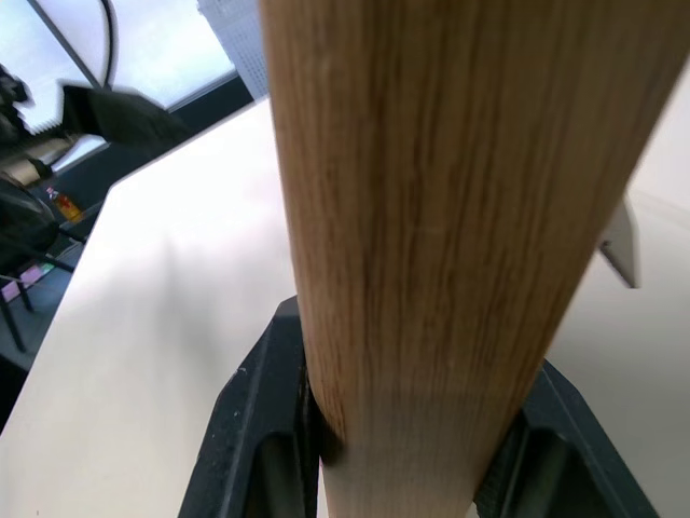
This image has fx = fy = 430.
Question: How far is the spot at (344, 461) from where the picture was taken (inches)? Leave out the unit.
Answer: 2.6

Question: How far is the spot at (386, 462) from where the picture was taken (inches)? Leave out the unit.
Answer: 2.5

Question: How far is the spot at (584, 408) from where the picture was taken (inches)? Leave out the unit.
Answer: 2.5

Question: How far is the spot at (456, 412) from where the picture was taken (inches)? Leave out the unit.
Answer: 2.3

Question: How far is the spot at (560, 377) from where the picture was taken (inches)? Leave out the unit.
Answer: 2.6

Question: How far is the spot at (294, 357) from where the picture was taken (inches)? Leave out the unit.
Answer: 2.6

